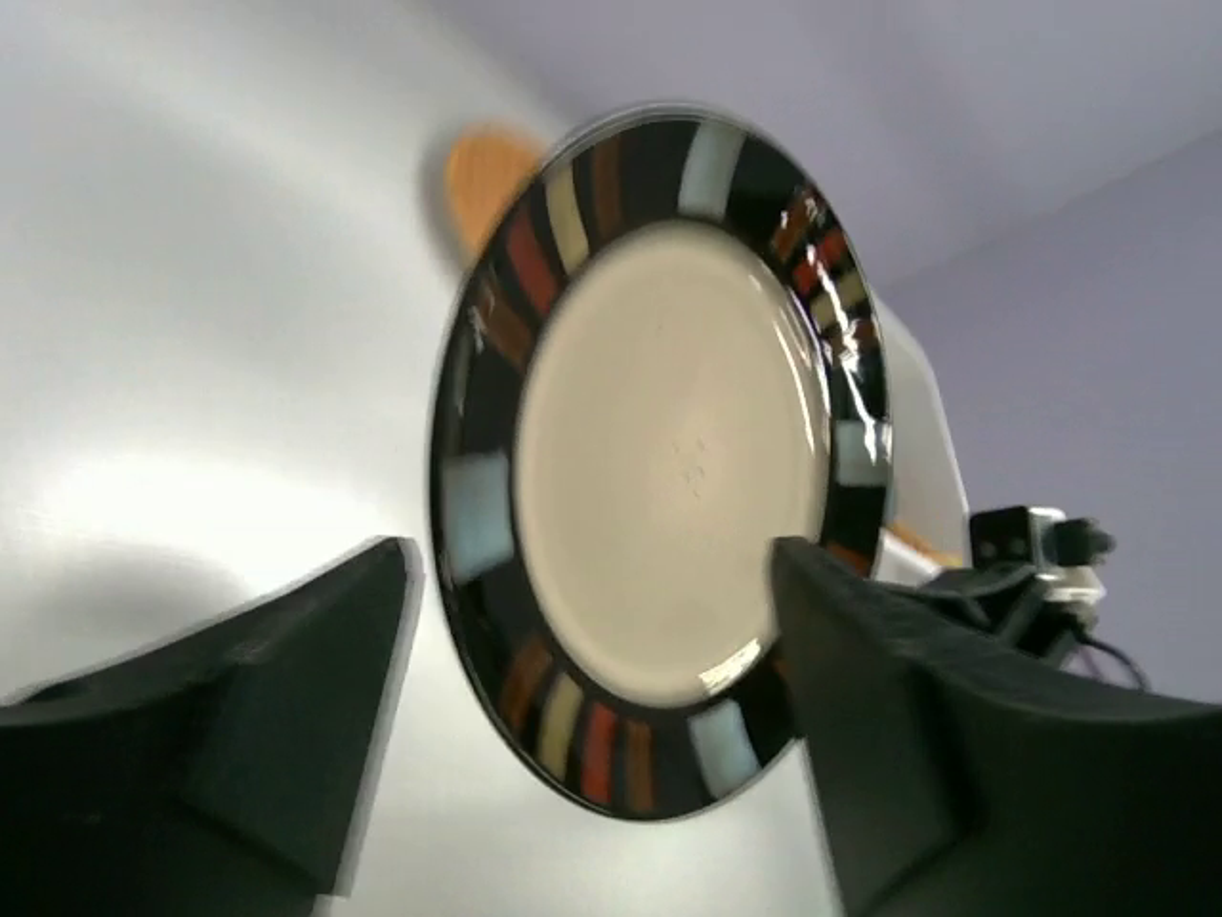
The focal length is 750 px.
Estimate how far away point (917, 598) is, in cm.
31.9
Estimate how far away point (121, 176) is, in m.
0.346
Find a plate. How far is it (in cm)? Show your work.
Position in the image: (659, 405)
Endpoints: (660, 107), (660, 818)
Span in pixels = 818 - 107 = 711 px
Real span ≈ 21.1 cm
Distance from the camera = focal length · real span / span in pixels = 750 · 21.1 / 711 = 22.3 cm
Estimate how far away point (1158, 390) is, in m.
0.781
